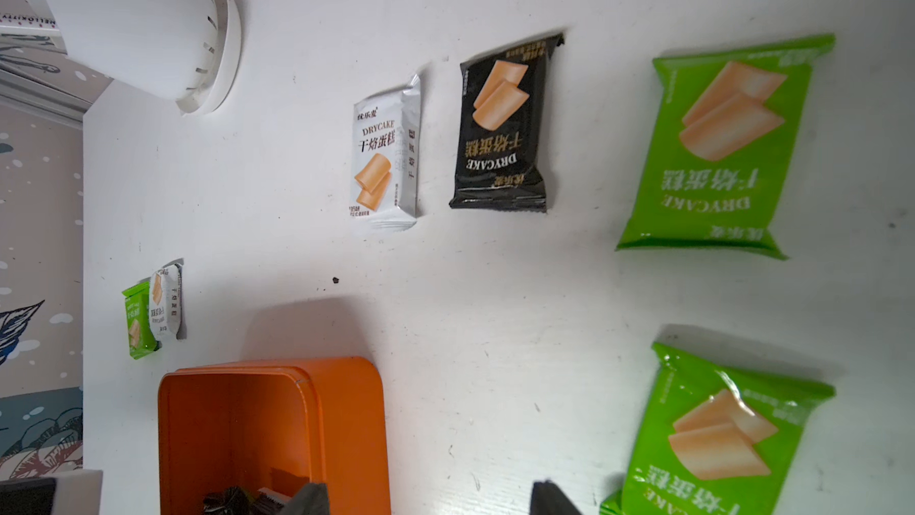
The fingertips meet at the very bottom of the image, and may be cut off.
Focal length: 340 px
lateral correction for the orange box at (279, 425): left
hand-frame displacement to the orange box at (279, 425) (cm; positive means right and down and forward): -12.1, 12.1, 14.7
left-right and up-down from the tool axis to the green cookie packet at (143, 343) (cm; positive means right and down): -32.9, 12.8
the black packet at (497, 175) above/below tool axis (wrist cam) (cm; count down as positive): -6.4
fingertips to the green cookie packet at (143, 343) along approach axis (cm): 27.0
